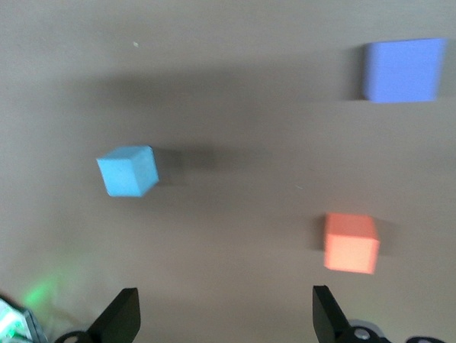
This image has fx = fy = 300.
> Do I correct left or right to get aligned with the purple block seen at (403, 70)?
right
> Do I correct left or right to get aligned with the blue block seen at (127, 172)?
left
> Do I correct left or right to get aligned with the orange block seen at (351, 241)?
right
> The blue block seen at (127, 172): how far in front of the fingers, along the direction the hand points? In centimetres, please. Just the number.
27.9
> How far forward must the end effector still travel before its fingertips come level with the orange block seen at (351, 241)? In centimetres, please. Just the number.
23.7
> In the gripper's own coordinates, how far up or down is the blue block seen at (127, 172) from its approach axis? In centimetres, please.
up by 4.6
